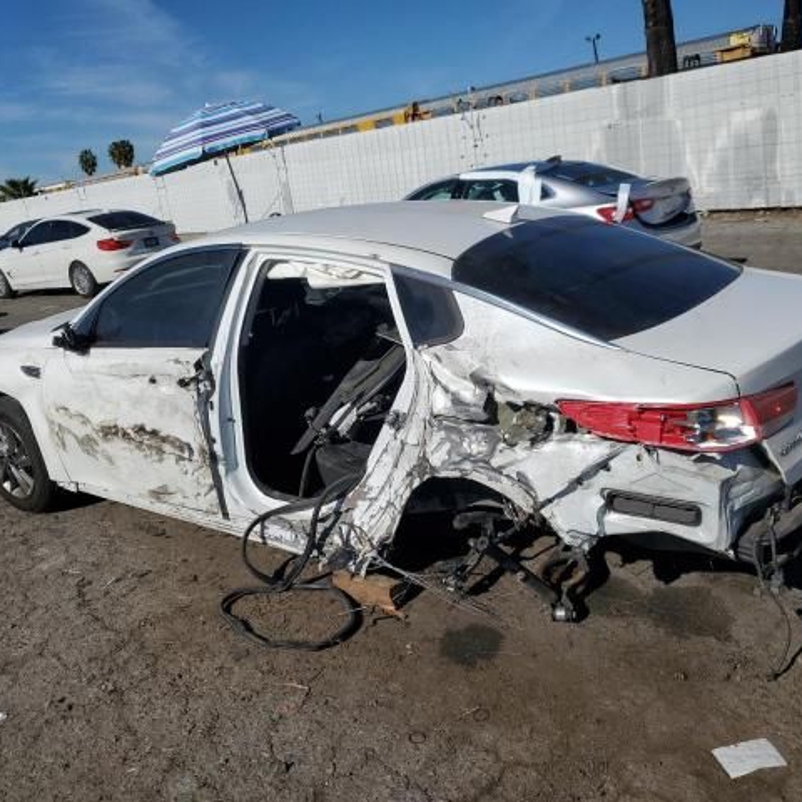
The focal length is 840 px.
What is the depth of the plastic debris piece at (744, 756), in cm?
253.9
